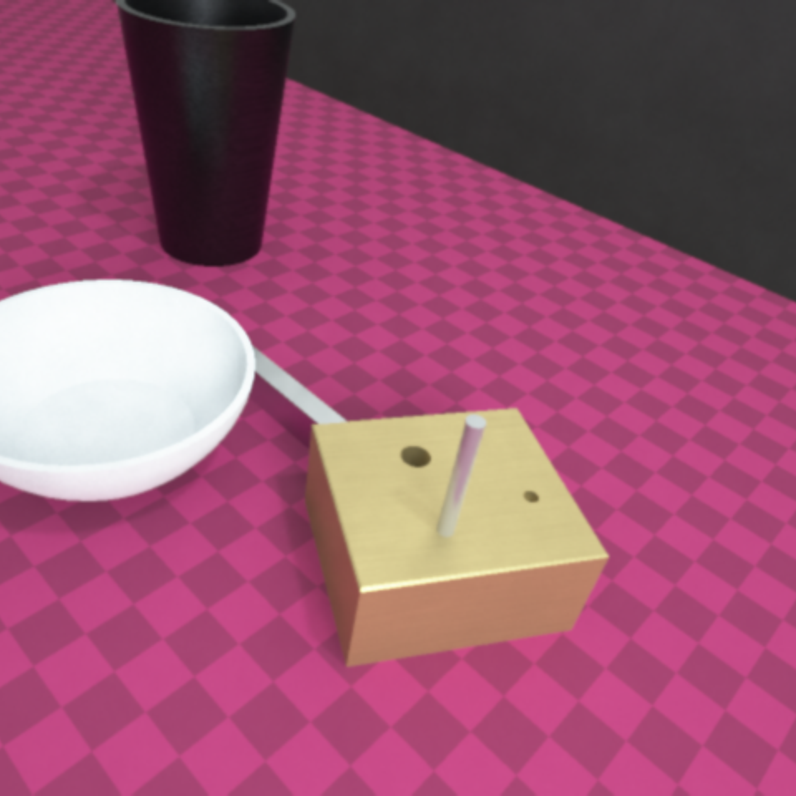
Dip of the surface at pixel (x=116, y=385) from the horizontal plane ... 2°
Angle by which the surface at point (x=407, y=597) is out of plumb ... 0°
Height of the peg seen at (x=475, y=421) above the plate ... 3.7 centimetres
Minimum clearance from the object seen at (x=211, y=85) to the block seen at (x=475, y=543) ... 14.5 centimetres
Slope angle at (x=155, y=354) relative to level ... 51°
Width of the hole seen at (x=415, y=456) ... 0.9 centimetres
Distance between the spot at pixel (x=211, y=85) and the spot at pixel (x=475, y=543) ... 20.2 centimetres
